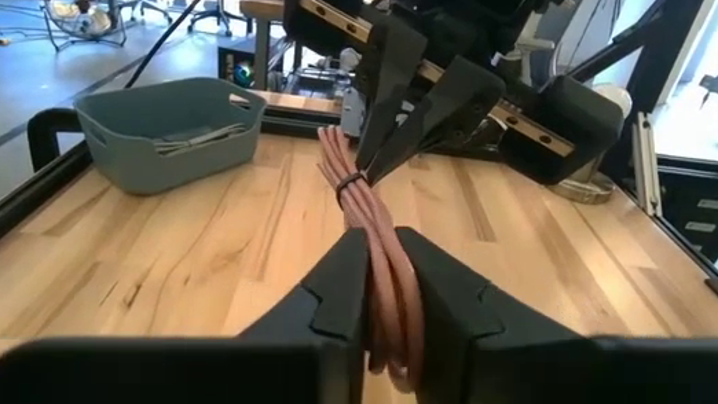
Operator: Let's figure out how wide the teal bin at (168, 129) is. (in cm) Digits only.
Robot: 19.8
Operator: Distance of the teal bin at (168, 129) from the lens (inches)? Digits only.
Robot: 24.5
